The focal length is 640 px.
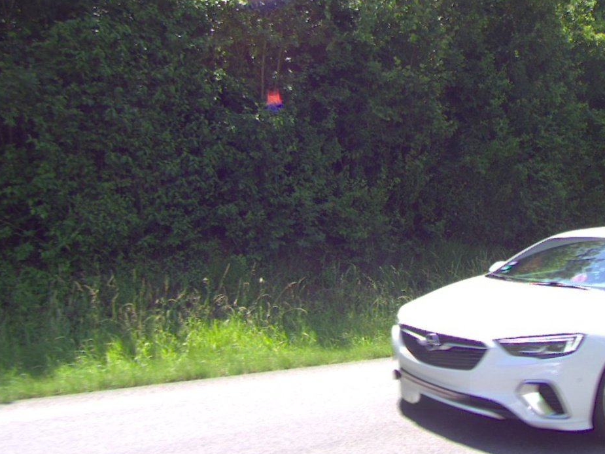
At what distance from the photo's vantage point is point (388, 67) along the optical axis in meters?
12.6

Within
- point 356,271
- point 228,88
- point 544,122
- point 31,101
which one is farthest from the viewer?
point 544,122

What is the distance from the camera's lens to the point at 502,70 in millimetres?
14595

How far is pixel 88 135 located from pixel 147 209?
57.2 inches

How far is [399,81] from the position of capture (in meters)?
13.5

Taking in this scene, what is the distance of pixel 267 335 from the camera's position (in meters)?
7.91

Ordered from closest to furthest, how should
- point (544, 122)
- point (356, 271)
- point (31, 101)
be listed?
point (31, 101)
point (356, 271)
point (544, 122)

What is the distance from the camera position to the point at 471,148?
14323 mm

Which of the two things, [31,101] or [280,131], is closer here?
[31,101]

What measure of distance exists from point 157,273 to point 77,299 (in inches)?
58.5

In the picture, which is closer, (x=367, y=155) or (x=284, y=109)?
(x=284, y=109)

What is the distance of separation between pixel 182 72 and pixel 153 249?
2.95 m

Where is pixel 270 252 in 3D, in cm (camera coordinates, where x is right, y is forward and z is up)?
(-62, 1223, -46)

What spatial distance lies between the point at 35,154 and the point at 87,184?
0.88 meters

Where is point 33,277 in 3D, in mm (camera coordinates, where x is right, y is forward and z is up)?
(-3953, 9348, -710)

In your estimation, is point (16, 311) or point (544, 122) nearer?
point (16, 311)

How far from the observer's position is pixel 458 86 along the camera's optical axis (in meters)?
14.1

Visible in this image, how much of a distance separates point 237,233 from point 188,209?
107 centimetres

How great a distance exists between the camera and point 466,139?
14.0 meters

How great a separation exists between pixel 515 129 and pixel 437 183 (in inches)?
93.9

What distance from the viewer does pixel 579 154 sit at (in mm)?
15463

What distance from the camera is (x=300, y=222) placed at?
1217cm

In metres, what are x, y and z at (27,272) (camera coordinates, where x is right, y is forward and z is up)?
(-4.00, 9.26, -0.63)
